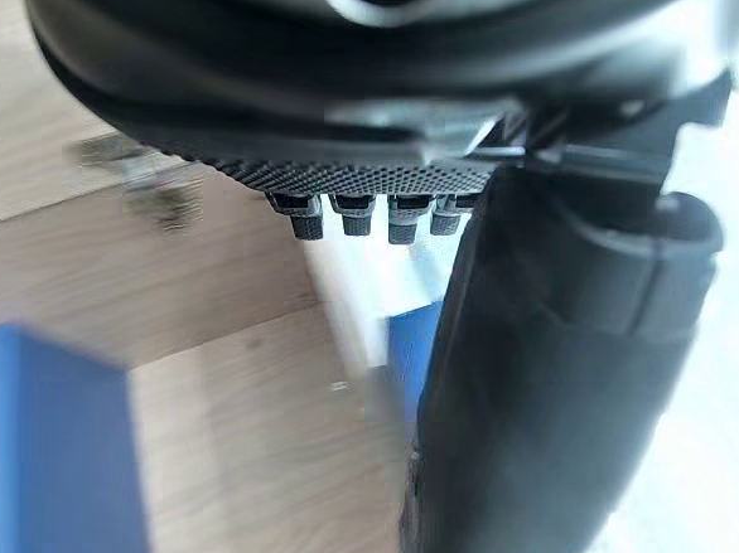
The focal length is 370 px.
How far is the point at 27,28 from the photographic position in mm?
217

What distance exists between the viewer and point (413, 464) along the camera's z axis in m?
0.076

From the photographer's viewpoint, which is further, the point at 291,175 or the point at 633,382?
the point at 291,175

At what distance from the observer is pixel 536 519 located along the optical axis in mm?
59

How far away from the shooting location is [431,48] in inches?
1.60

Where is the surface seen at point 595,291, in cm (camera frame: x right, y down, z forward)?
(2.8, 0.2, 4.6)

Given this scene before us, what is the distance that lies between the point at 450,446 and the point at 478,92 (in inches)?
2.15

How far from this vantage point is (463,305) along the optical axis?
0.059m

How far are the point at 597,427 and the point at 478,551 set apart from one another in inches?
1.43

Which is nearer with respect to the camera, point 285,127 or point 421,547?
point 285,127

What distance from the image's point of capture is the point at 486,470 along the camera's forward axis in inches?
2.36

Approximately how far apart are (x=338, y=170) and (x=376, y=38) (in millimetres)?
36

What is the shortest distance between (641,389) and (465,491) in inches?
1.35

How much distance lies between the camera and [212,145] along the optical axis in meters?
0.056

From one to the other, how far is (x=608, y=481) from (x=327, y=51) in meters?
0.066

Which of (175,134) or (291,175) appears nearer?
(175,134)

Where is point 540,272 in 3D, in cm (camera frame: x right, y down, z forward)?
(2.3, -0.1, 5.0)

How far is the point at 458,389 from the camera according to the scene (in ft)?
0.202

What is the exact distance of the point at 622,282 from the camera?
45 mm

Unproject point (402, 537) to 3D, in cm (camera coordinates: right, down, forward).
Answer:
(0.8, 6.2, 8.6)

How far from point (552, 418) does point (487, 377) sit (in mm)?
10
